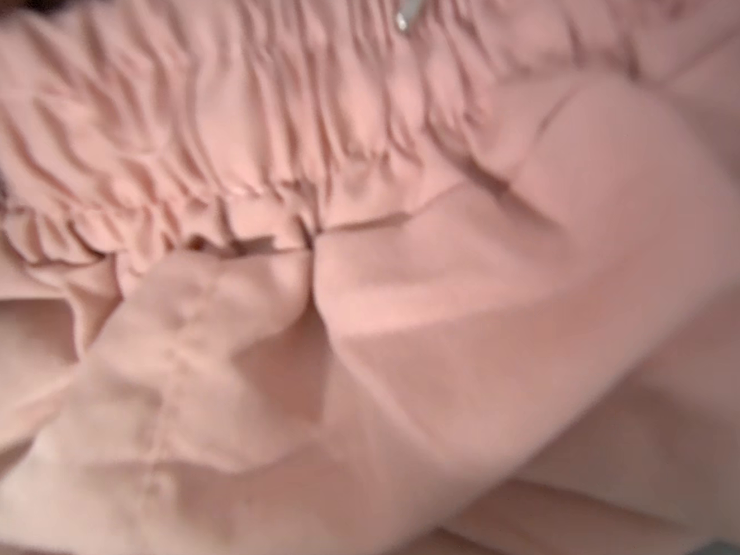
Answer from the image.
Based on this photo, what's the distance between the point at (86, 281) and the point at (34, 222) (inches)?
0.6

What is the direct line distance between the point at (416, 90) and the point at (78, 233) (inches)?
2.9

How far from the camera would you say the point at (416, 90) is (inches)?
2.7

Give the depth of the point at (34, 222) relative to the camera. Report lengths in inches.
3.2

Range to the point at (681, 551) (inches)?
3.3

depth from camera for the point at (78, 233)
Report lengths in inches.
3.2

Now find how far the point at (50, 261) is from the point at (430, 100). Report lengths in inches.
3.2

